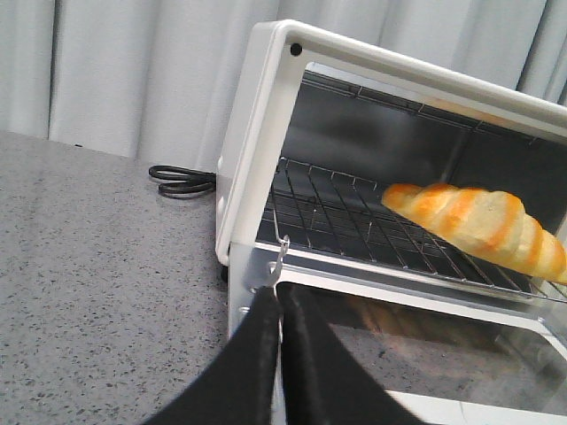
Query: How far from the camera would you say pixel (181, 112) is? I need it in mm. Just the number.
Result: 568
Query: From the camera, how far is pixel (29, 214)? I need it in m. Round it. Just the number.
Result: 0.38
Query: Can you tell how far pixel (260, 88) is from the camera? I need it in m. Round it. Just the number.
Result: 0.29
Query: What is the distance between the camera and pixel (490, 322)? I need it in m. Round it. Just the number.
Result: 0.36
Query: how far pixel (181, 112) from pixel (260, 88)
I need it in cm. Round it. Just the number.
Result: 30
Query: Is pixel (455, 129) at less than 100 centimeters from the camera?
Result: yes
